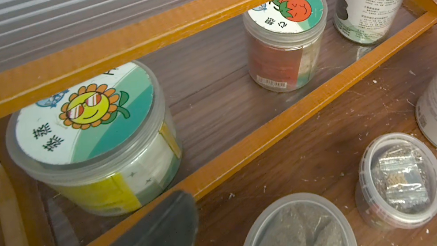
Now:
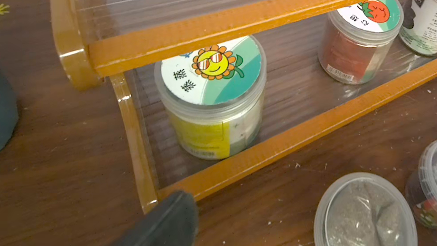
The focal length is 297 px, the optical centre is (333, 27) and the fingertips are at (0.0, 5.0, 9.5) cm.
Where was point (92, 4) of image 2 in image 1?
out of view
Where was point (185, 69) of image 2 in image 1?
[49, 122]
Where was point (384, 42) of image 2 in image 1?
[308, 41]
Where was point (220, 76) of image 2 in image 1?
[97, 123]
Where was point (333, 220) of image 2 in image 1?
out of view
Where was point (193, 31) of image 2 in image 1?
[21, 82]
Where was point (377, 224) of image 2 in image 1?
out of view
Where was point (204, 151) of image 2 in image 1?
[106, 208]
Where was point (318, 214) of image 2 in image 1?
out of view
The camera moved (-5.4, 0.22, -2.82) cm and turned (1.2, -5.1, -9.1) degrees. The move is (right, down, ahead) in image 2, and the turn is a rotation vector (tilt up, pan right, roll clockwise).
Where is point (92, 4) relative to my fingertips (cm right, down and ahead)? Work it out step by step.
Same point in image 1: out of view, so can't triangulate
Depth: about 18.0 cm
Right of the camera = (x - centre x) * depth / focal length = (92 - 333) * 18.0 / 297 = -14.6 cm
Down from the camera = (y - centre y) * depth / focal length = (4 - 27) * 18.0 / 297 = -1.4 cm
From the fingertips = (right, down, depth) - fingertips = (-14.6, -1.4, 18.0) - (0.0, 5.0, 9.5) = (-14.6, -6.4, 8.5) cm
Between the fingers? no
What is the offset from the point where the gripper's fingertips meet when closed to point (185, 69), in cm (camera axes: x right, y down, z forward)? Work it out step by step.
Same point in image 1: (49, 122)
Lens distortion: small
Without the rotation = (49, 122) rotated by (-1.2, 5.1, 9.1) degrees = (84, 80)
Disparity in x = 84 - 185 = -101 px
Pixels from centre = 84 - 333 = -249 px
Depth = (focal length * move right - pixels from centre * move ahead) / disparity = (297 * (-5.4) - (-249) * (-2.82)) / (-101) = (-1603.8 - 702.18) / (-101) = -2305.98 / (-101) = 22.8 cm
Right of the camera: about -11.4 cm
Down from the camera: about 2.9 cm
From the fingertips = (right, down, depth) - fingertips = (-11.4, 2.9, 22.8) - (0.0, 5.0, 9.5) = (-11.4, -2.1, 13.3) cm
Between the fingers? no
